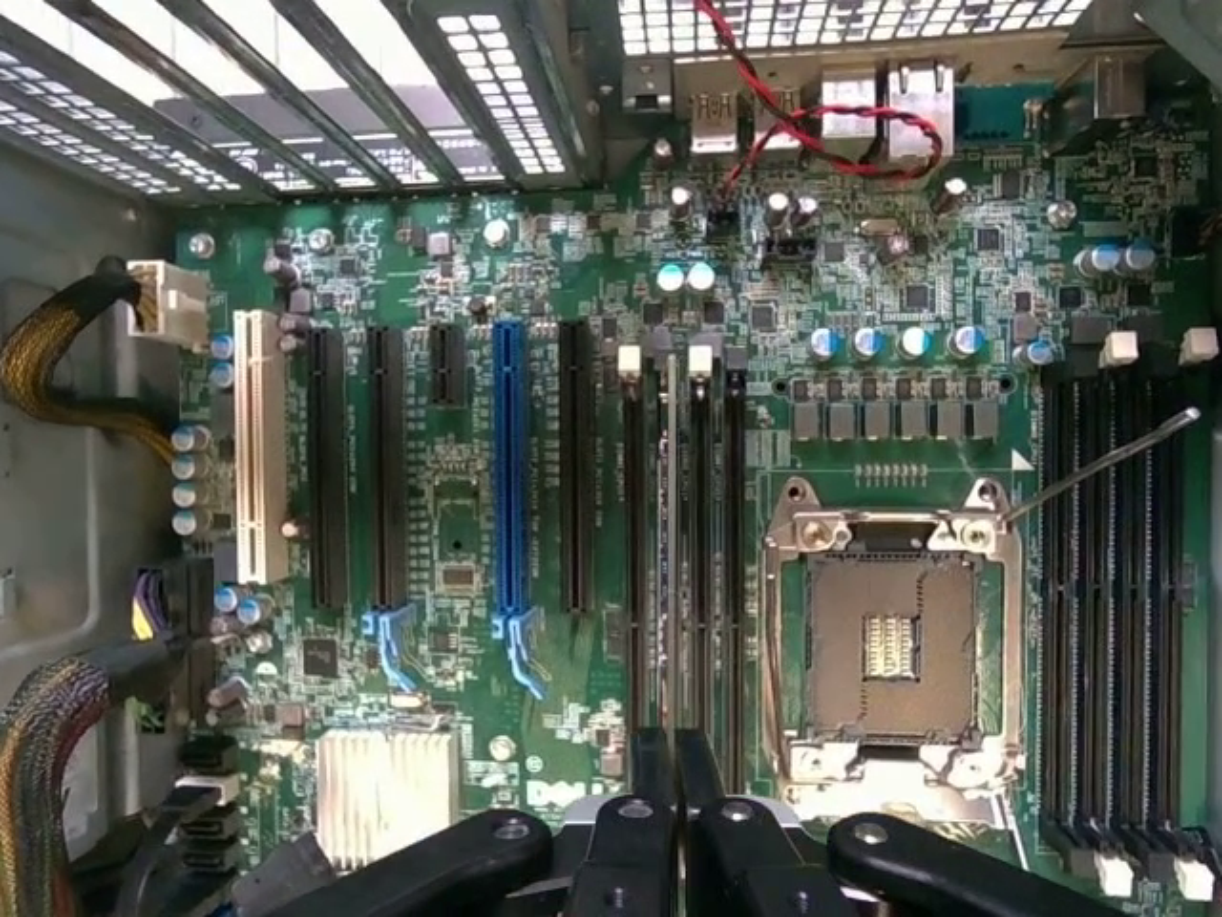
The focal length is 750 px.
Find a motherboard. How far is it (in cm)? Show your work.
Pixel: (548, 476)
Edge pixels: (177, 486), (1206, 501)
Size in the image = sqrt((1206 - 177)^2 + (501 - 486)^2) = 1029 px
Actual size ≈ 31.7 cm
Distance = focal length * actual size / size in the image = 750 * 31.7 / 1029 = 23.1 cm
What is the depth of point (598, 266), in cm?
23.7
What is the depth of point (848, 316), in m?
0.229
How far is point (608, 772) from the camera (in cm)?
24.0
